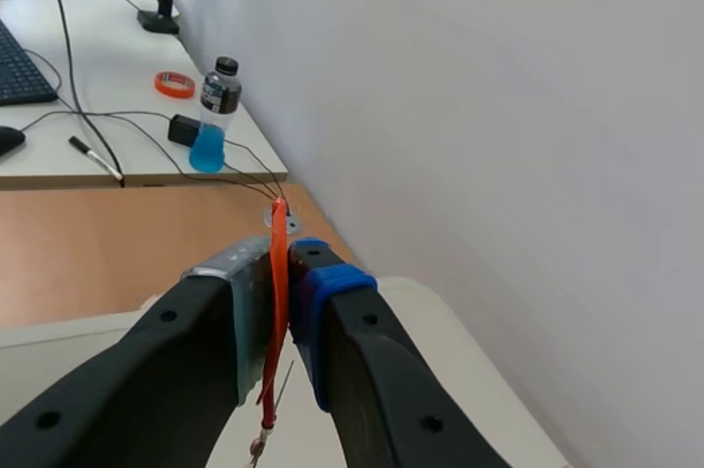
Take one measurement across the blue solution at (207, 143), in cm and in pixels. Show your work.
Real size ≈ 9.0 cm
Edge pixels: (207, 125), (207, 172)
Size in pixels = 172 − 125 = 47 px
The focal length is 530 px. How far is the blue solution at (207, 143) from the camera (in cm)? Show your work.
Distance = focal length × real size ÷ size in pixels = 530 × 9.0 ÷ 47 = 101.5 cm
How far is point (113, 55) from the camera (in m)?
1.233
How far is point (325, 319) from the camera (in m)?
0.102
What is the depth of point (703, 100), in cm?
50.9
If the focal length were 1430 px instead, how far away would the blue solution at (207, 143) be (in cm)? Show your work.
Distance = focal length × real size ÷ size in pixels = 1430 × 9.0 ÷ 47 = 273.8 cm
